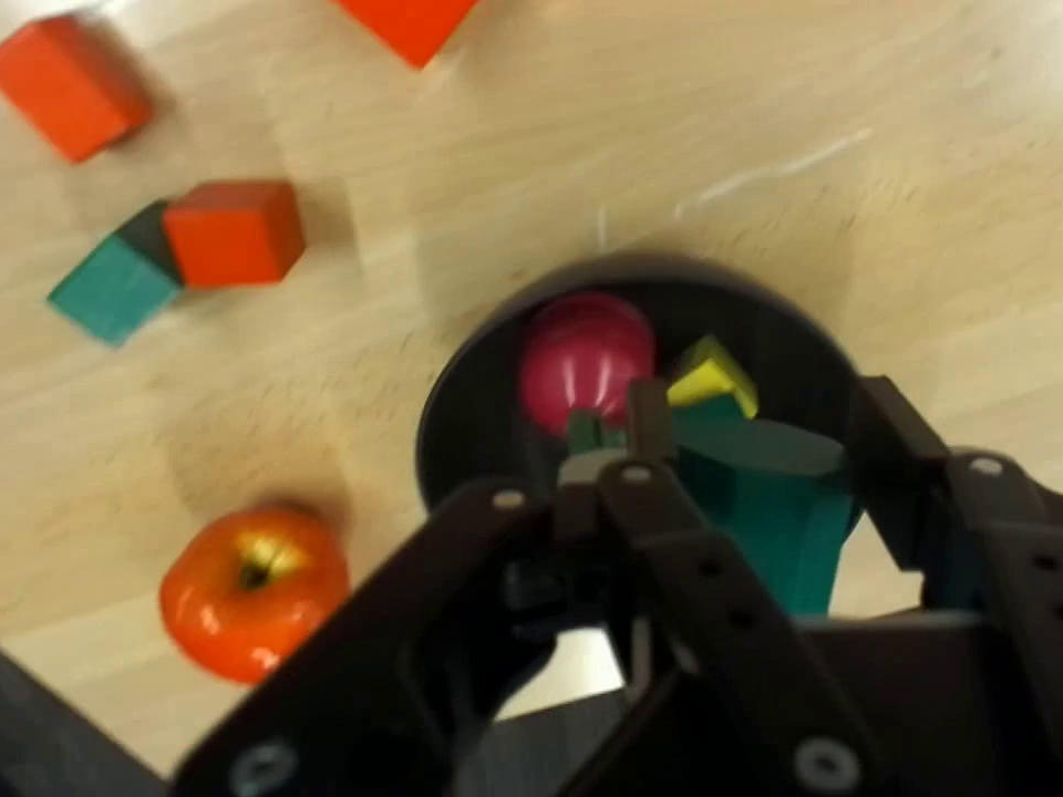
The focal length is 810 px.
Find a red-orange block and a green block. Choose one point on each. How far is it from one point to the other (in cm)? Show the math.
Red-orange block: pixel (53, 68), depth: about 25.6 cm
Green block: pixel (117, 289), depth: about 28.0 cm
Offset in the image plane: about 6.7 cm
Depth offset = 28.0 - 25.6 = 2.4 cm
Straight-line distance = sqrt(offset in the image plane^2 + depth offset^2) = sqrt(6.7^2 + 2.4^2) = 7.1 cm
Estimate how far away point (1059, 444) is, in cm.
38.1
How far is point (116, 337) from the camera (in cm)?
28.8
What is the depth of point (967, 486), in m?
0.123
